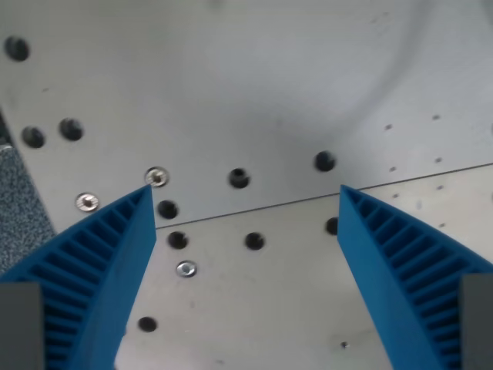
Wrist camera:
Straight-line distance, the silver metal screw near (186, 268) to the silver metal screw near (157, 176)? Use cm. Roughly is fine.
9
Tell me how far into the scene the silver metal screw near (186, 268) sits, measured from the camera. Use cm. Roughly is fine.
42
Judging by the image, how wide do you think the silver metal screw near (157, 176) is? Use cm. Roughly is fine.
2
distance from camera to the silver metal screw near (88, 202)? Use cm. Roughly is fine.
39
